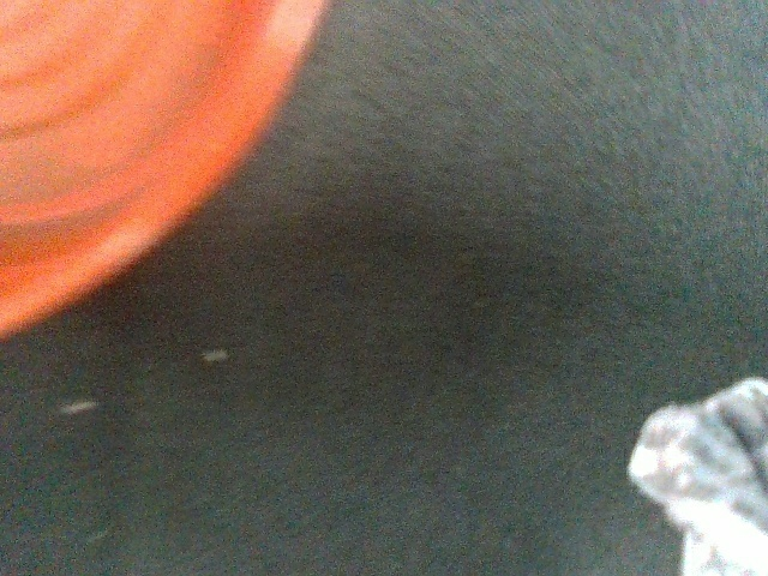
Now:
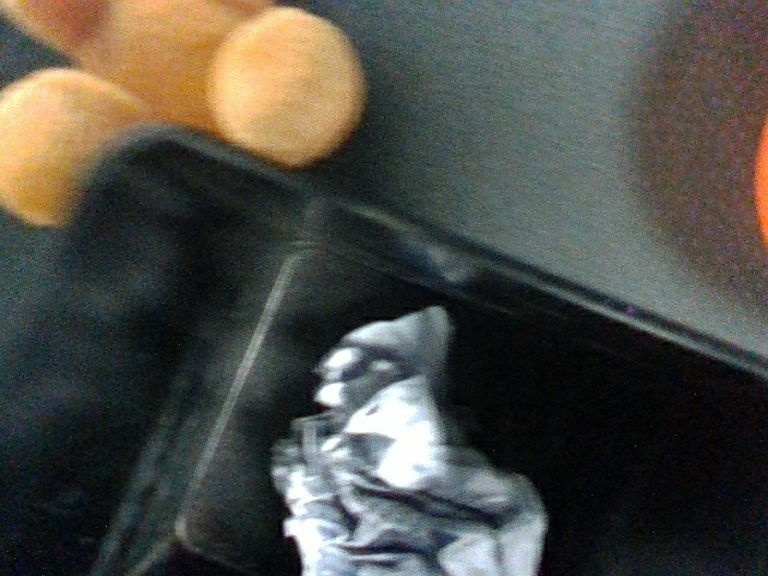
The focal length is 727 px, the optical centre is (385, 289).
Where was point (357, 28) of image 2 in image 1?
out of view
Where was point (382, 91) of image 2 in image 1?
out of view
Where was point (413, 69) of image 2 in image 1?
out of view
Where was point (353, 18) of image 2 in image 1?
out of view
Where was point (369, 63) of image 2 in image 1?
out of view
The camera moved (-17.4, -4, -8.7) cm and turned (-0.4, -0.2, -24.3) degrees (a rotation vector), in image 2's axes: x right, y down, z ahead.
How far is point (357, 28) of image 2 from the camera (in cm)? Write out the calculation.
Match in image 1: out of view, so can't triangulate
Depth by eye: about 20.7 cm
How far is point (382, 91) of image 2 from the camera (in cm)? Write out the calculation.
Match in image 1: out of view, so can't triangulate
Depth by eye: about 20.7 cm
